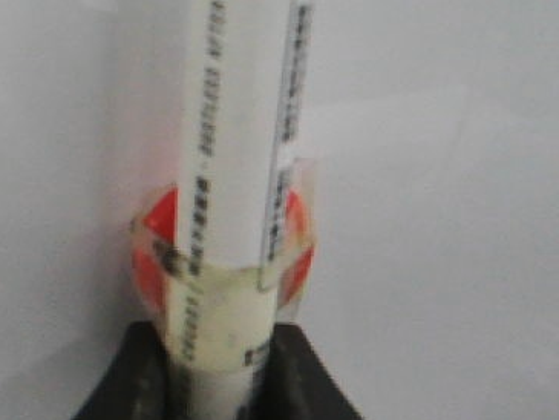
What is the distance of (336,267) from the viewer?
0.465ft

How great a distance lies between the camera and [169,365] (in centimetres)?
10.1

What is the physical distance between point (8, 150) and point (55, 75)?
1.3 centimetres

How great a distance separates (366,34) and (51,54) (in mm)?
50

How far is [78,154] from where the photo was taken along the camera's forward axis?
112mm

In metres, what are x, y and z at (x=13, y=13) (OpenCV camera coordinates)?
(-0.036, -0.026, 0.098)

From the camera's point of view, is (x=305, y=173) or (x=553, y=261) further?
(x=553, y=261)

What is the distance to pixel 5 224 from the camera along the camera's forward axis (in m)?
0.11

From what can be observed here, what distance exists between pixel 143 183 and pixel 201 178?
0.03m

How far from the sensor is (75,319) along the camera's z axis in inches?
4.93

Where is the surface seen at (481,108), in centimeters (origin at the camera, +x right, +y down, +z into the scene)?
(3.6, -1.8, 13.7)

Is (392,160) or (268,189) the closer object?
(268,189)

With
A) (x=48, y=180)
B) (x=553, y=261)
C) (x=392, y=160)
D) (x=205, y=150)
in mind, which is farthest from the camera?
(x=553, y=261)

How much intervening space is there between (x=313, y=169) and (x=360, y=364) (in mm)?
47

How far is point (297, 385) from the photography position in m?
0.10

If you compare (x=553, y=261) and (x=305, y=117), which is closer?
(x=305, y=117)

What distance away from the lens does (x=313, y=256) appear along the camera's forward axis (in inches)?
5.14

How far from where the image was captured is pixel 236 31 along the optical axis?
0.09 metres

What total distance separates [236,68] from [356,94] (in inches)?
1.69

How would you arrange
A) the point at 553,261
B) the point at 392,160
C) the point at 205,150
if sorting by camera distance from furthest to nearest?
the point at 553,261 > the point at 392,160 > the point at 205,150

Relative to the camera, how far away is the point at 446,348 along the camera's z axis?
163 millimetres

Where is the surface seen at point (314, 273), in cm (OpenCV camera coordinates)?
(0.6, 1.2, 14.1)

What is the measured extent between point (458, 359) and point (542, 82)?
0.201ft
